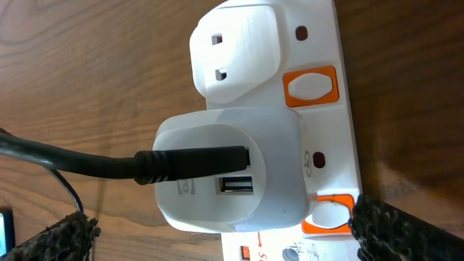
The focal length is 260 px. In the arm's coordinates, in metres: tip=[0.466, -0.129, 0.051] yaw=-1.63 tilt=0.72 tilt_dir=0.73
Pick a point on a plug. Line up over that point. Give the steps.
Plug: at (255, 198)
Going straight down, the gripper lands at: (213, 226)
Offset right in the picture ≈ 0.017 m
Offset up in the picture ≈ 0.012 m
Picture right, in the arm's axes = (cos(yaw), sin(yaw)) = (cos(-1.63), sin(-1.63)) = (-0.059, -0.998)
Picture up, in the arm's axes = (-sin(yaw), cos(yaw)) = (0.998, -0.059)
Move = offset right × picture right + offset up × picture up = 0.017 × (-0.059, -0.998) + 0.012 × (0.998, -0.059) = (0.011, -0.018) m
Goal = tip + move = (0.466, -0.129) + (0.011, -0.018) = (0.477, -0.147) m
Distance to move = √(0.011² + (-0.018)²) = 0.021 m
Lined up to begin with (within 0.02 m)? 0.021 ≥ 0.02, so no
